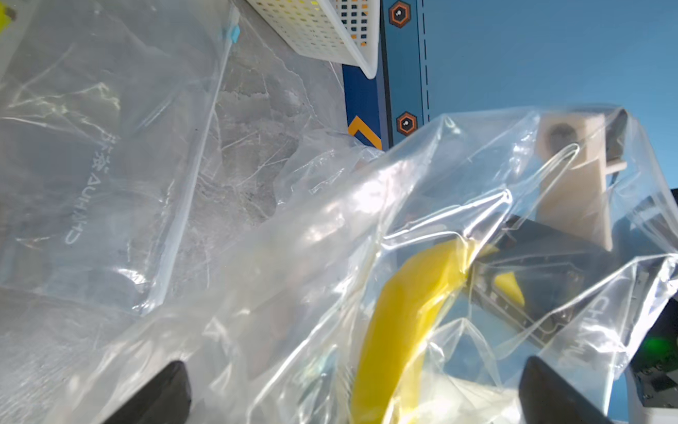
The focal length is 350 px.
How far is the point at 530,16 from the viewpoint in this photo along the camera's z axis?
1.843 ft

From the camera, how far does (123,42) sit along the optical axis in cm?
23.6

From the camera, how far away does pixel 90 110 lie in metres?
0.219

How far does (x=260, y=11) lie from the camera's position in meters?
0.366

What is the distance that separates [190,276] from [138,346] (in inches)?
2.33

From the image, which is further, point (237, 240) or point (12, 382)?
point (237, 240)

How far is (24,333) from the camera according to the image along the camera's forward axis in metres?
0.196

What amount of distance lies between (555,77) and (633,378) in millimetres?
475

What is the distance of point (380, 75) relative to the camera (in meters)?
0.679

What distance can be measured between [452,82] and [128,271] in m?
0.595

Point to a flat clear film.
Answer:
(88, 147)

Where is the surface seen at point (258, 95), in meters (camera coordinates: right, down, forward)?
(-0.088, -0.123, 0.382)

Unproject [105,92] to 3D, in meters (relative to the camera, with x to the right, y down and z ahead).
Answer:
(-0.149, -0.073, 0.227)

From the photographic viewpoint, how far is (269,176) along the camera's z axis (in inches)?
15.95

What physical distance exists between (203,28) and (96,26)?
0.100 meters

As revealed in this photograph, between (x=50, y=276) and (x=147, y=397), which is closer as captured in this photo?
(x=147, y=397)

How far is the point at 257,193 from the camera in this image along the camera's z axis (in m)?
0.385

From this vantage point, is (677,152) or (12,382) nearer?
(12,382)
